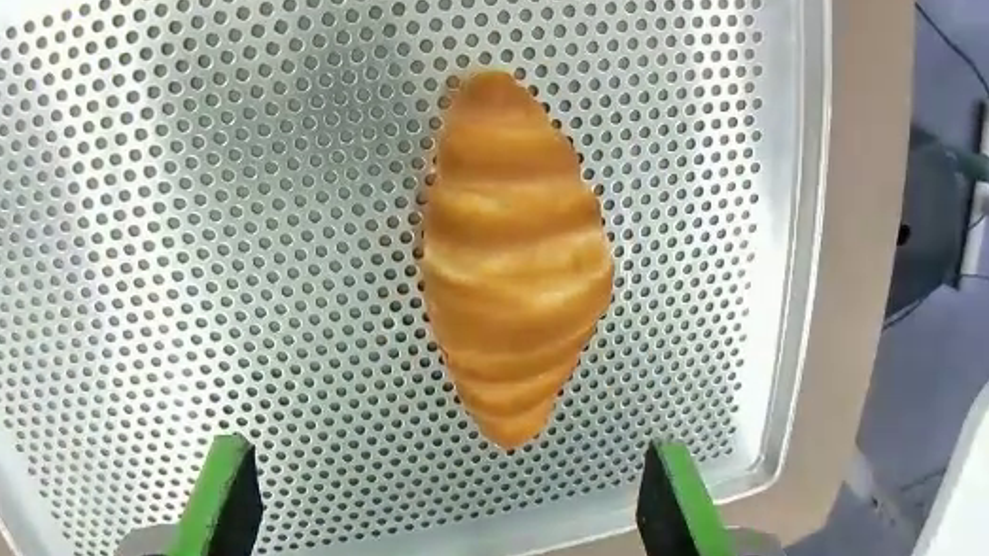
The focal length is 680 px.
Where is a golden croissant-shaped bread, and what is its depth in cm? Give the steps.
Pixel: (513, 256)
Edges: (420, 275), (607, 238)
Span in the image = √((607 − 420)² + (275 − 238)²) = 191 px
Real span ≈ 6.6 cm
Depth = focal length × real span ÷ span in the image = 680 × 6.6 ÷ 191 = 23.5 cm
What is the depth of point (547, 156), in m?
0.221
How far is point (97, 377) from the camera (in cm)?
25.9
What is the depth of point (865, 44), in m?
0.258
